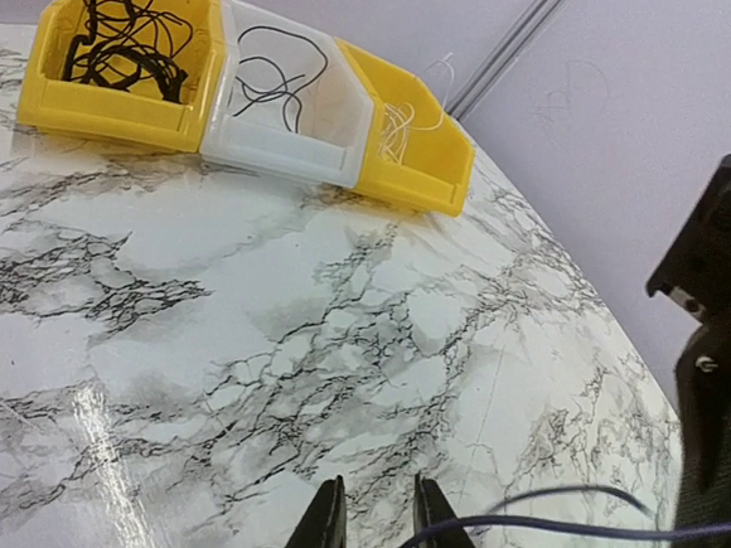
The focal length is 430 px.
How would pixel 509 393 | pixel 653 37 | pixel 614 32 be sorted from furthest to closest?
pixel 614 32
pixel 653 37
pixel 509 393

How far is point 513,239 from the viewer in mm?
500

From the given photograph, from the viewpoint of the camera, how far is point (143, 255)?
210 mm

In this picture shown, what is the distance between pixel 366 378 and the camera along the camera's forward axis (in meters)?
0.24

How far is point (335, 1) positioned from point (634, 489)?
64.2 cm

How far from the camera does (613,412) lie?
0.38 meters

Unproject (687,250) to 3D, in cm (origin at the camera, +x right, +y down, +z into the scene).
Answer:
(10.2, -0.8, 10.8)

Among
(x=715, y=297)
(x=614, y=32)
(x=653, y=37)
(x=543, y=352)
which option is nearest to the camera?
(x=715, y=297)

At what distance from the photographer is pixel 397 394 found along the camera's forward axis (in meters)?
0.25

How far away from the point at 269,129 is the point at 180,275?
4.60 inches

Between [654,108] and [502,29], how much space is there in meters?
0.30

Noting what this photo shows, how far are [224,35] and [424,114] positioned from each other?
0.23m

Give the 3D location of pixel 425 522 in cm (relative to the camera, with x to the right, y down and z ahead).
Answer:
(1.1, 4.8, 7.2)

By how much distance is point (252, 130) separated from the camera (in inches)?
10.32

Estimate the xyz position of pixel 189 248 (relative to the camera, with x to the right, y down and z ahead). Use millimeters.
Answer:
(-101, -15, 230)

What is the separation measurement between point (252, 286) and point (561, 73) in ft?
2.17

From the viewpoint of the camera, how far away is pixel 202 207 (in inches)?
10.07

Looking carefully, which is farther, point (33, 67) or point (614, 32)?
point (614, 32)

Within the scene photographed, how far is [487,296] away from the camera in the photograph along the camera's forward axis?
0.38 meters

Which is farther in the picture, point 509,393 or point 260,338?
point 509,393

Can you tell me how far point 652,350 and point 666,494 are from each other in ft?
0.90

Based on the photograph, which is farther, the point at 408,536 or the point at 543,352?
the point at 543,352

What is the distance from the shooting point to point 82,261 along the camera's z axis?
185 mm
